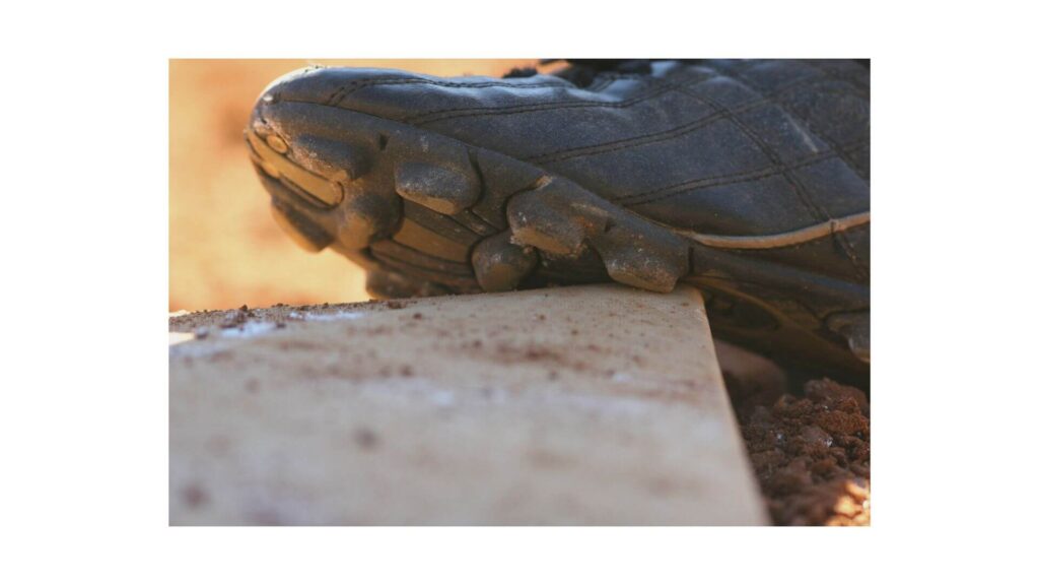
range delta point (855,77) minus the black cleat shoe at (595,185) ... 4.9cm
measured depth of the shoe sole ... 31.0cm
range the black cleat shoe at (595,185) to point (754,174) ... 4.6cm
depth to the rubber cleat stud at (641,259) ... 30.4cm
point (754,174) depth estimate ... 32.0cm
